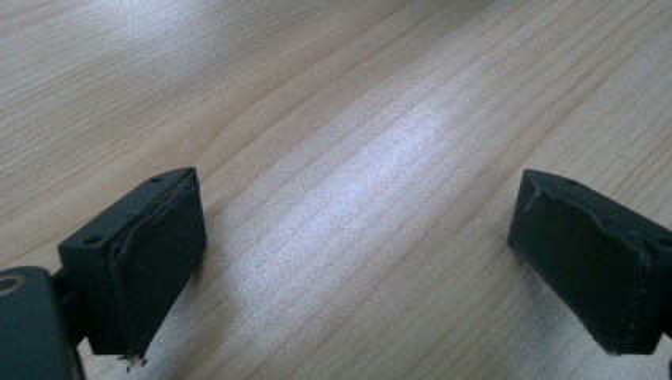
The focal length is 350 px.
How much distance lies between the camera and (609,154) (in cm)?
11.5

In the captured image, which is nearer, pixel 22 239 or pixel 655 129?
pixel 22 239

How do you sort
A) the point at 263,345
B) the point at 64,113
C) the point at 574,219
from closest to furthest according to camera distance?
the point at 574,219 < the point at 263,345 < the point at 64,113

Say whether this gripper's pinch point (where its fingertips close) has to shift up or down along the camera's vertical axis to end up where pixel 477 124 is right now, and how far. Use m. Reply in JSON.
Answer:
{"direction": "up", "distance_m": 0.025}

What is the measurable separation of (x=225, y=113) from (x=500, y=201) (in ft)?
0.31

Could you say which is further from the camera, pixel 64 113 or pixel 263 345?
pixel 64 113

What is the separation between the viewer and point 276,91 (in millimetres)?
122

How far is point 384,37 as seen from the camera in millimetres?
133

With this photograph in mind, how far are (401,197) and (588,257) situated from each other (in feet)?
0.17

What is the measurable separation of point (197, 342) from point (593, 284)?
90 millimetres

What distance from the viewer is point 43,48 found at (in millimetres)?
127

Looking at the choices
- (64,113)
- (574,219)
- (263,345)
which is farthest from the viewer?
(64,113)

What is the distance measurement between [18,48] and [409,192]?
0.496 feet

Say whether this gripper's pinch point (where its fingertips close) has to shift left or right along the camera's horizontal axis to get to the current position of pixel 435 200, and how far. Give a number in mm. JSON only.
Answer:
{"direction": "right", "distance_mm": 21}

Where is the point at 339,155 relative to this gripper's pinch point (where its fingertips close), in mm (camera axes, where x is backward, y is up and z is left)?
(0, 13, 9)

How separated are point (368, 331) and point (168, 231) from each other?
0.182ft

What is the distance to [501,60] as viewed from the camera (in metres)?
0.13

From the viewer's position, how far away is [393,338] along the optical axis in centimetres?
9.0

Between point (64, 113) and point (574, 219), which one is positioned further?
point (64, 113)

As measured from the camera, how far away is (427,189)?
108mm

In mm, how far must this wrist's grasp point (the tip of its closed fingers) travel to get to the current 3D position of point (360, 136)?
20

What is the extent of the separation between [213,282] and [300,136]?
0.172 ft

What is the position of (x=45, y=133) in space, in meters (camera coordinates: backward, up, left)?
(-0.112, 0.019, 0.096)

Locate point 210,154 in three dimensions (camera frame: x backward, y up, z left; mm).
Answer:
(-111, 12, 41)

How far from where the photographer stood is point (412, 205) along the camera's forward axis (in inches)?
4.15

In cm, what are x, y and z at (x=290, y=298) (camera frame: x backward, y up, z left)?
(-9.4, -3.0, 1.2)

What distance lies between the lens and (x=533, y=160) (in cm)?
11.3
